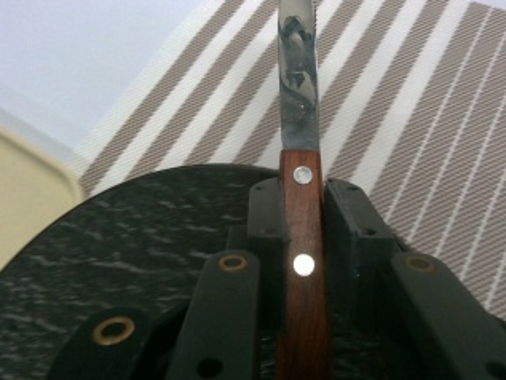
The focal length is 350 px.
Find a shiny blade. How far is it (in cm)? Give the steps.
Location: (297, 67)
Endpoints: (280, 73), (317, 72)
Size in the image = sqrt((317 - 280)^2 + (73 - 72)^2) = 37 px
Real size ≈ 1.2 cm
Distance = focal length * real size / size in the image = 350 * 1.2 / 37 = 11.4 cm
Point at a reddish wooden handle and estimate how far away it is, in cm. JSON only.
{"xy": [302, 355], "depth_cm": 8.0}
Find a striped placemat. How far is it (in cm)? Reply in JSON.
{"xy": [465, 87], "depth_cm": 18.5}
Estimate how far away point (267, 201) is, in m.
0.092
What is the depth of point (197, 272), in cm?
14.5
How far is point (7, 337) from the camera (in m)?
0.137
